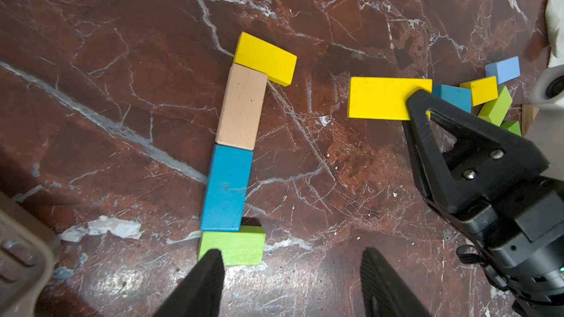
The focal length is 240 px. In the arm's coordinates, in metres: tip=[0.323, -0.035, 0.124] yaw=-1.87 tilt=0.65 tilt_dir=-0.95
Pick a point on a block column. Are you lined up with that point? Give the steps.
Block column: pixel (228, 187)
Where the gripper would land if lowered vertically: (239, 201)
Offset right in the image ≈ -0.009 m
Offset up in the image ≈ 0.011 m
Image right, in the arm's axes = (cos(yaw), sin(yaw)) = (cos(-1.87), sin(-1.87)) = (-0.295, -0.956)
Image up, in the arm's axes = (-sin(yaw), cos(yaw)) = (0.956, -0.295)
Move = offset right * image right + offset up * image up = -0.009 * (-0.295, -0.956) + 0.011 * (0.956, -0.295) = (0.013, 0.005) m
New position = tip + move = (0.323, -0.035) + (0.013, 0.005) = (0.336, -0.030) m
Length of the move = sqrt(0.013^2 + 0.005^2) = 0.014 m
Lined up (within 0.02 m)? 0.014 < 0.02, so yes
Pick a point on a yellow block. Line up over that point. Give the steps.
Yellow block: pixel (375, 99)
Where the gripper would land if lowered vertically: (239, 201)
Offset right in the image ≈ 0.093 m
Offset up in the image ≈ 0.074 m
Image right, in the arm's axes = (cos(yaw), sin(yaw)) = (cos(-1.87), sin(-1.87)) = (-0.295, -0.956)
Image up, in the arm's axes = (-sin(yaw), cos(yaw)) = (0.956, -0.295)
Move = offset right * image right + offset up * image up = 0.093 * (-0.295, -0.956) + 0.074 * (0.956, -0.295) = (0.043, -0.111) m
New position = tip + move = (0.323, -0.035) + (0.043, -0.111) = (0.366, -0.146) m
Length of the move = sqrt(0.043^2 + (-0.111)^2) = 0.119 m
Lined up before moving (within 0.02 m)? 0.119 >= 0.02, so no
